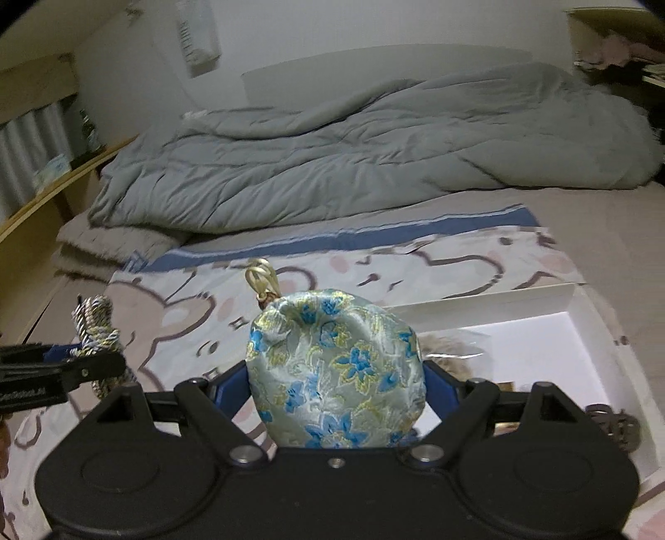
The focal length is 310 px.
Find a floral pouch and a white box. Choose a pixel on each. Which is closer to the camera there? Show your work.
Floral pouch: pixel (336, 374), depth ≈ 11.7 cm
White box: pixel (552, 332), depth ≈ 33.3 cm
Comparison: 11.7 < 33.3
Answer: floral pouch
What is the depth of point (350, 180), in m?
0.700
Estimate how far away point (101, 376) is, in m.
0.144
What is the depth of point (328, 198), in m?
0.710
